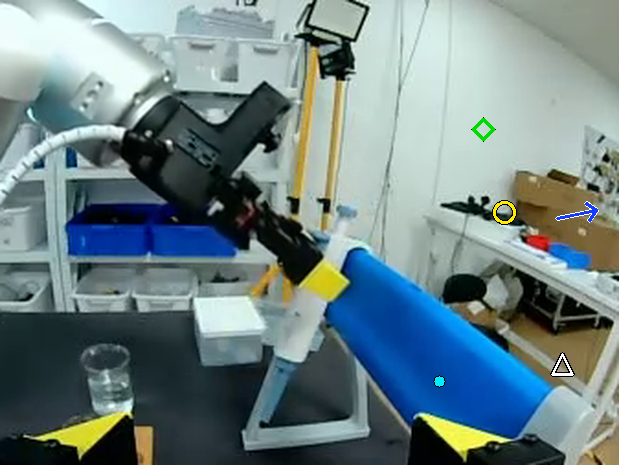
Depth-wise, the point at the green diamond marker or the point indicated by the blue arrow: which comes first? The point at the green diamond marker and the point indicated by the blue arrow differ in depth, and the closer of them is the point at the green diamond marker.
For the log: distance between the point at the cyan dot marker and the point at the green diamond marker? Straight-line distance, the point at the cyan dot marker to the point at the green diamond marker: 314 cm.
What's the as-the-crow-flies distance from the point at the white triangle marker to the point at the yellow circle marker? The real-world distance between the point at the white triangle marker and the point at the yellow circle marker is approximately 143 cm.
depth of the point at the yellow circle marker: The scene depth at the point at the yellow circle marker is 313 cm.
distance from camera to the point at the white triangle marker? The scene depth at the point at the white triangle marker is 218 cm.
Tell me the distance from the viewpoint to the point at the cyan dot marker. In this image, the depth of the point at the cyan dot marker is roughly 19 cm.
